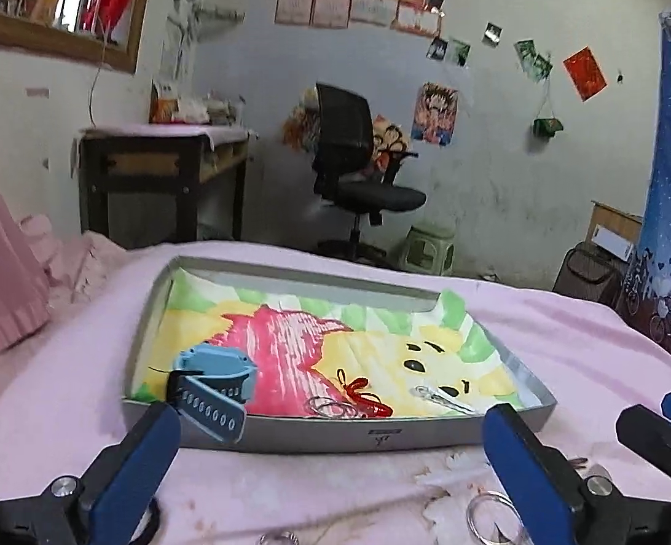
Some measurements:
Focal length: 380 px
Prompt: From where the camera stands, is the spot at pixel 270,324 or the spot at pixel 306,204 closer?
Response: spot at pixel 270,324

Prompt: Locate a grey tray and estimate the distance from the camera (cm).
Response: 338,435, 21.8 cm

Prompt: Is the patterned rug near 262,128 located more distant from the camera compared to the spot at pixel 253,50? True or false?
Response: Not in the image

Prompt: Length of the straight line joining the spot at pixel 183,109 and the spot at pixel 252,416? [cm]
Response: 155.4

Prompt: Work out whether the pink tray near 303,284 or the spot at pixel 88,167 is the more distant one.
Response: No pink tray visible

